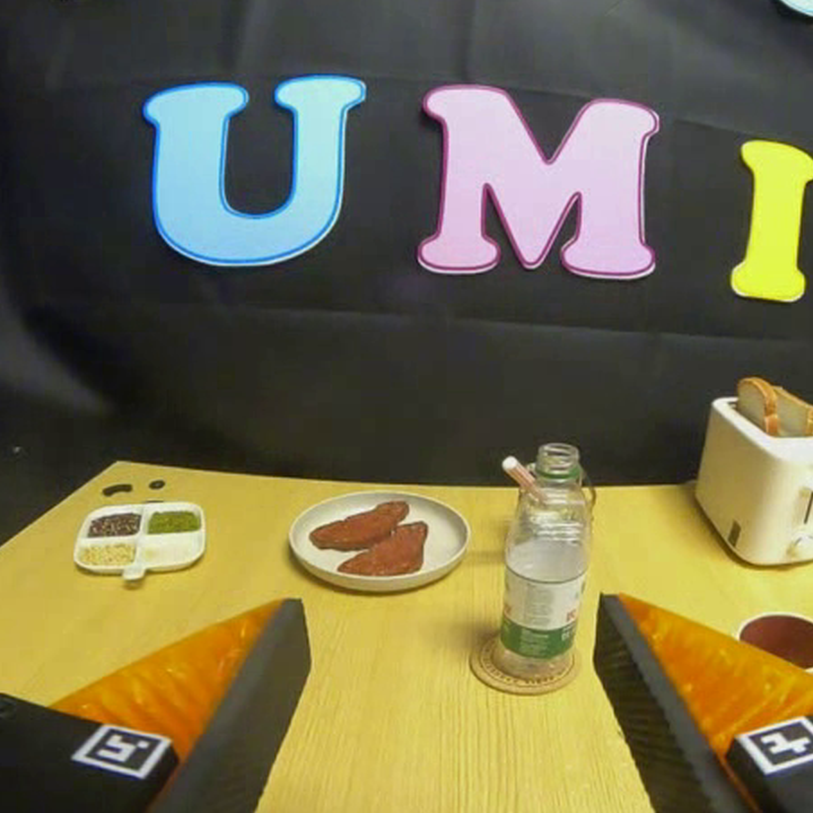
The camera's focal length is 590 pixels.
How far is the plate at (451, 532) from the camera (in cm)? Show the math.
Actual size ≈ 20.8 cm
Edges: (289, 541), (467, 541)
Apparent size = 467 − 289 = 178 px
Distance from the camera = focal length × actual size ÷ apparent size = 590 × 20.8 ÷ 178 = 68.9 cm
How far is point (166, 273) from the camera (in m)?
0.769
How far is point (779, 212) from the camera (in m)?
0.896
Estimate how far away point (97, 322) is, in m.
0.768
